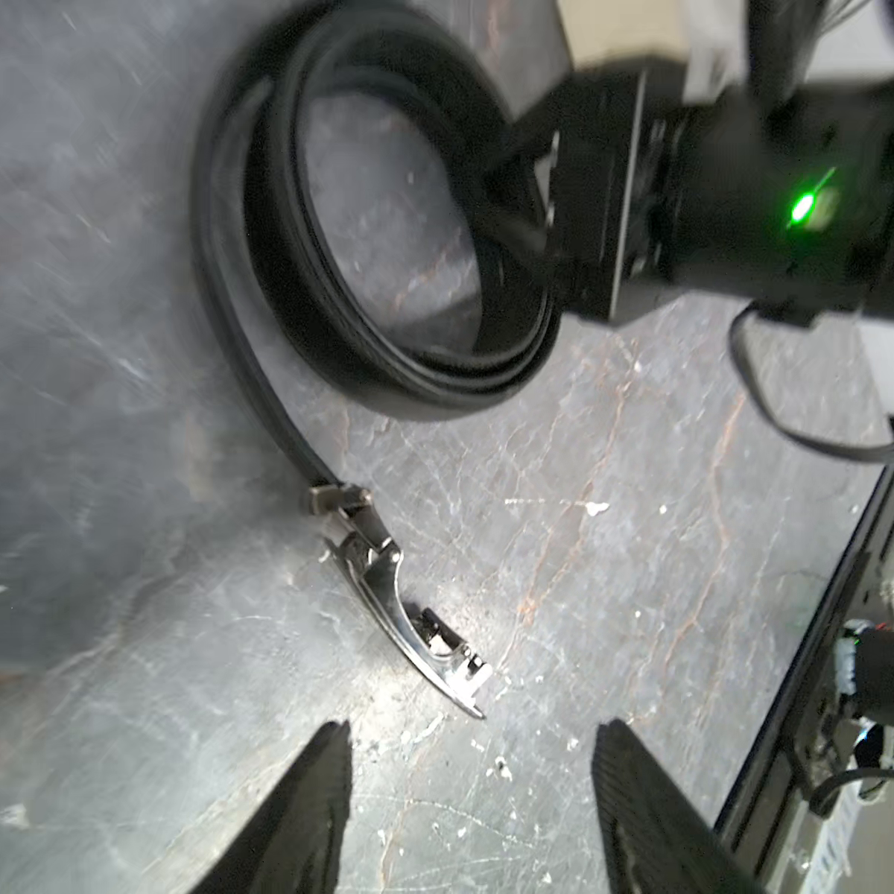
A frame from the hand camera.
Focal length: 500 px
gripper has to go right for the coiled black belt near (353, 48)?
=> No.
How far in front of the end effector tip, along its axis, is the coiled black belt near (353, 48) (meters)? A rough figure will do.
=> 0.15m.
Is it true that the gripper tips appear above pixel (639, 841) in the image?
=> Yes.
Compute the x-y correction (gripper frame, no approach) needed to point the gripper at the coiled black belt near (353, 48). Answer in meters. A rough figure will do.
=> Left: 0.04m; up: 0.13m.
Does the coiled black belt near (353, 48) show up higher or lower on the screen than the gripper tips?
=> Higher.
